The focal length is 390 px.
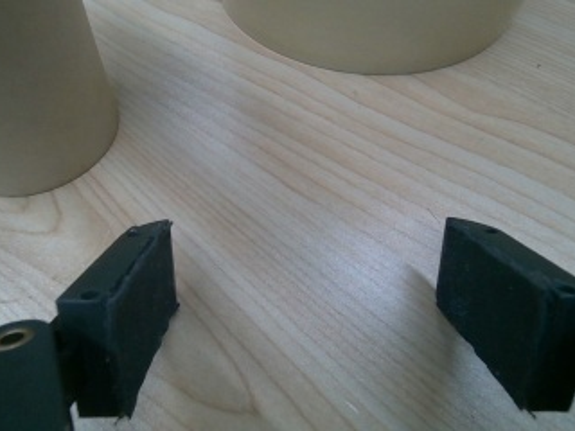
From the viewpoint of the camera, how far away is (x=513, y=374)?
0.068 m

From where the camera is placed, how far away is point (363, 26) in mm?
131

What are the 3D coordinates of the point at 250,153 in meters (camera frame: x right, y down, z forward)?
(-0.012, -0.020, 0.128)

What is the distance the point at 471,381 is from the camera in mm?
95

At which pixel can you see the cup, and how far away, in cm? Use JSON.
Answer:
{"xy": [2, 88], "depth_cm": 8.7}

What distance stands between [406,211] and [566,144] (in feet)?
0.212

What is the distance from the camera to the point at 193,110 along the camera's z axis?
13.7cm

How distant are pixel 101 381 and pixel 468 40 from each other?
156 mm

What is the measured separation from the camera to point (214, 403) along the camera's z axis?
0.297 ft

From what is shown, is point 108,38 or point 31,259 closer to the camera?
point 31,259

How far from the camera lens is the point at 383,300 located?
105 millimetres

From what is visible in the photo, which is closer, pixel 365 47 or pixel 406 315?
pixel 406 315

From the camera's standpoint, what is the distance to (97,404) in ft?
0.205

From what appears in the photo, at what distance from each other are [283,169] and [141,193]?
0.045m

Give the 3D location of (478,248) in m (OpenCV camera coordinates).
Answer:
(0.037, 0.006, 0.076)

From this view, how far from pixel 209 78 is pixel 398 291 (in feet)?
0.333

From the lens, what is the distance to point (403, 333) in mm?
101

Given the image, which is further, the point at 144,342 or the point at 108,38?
the point at 108,38
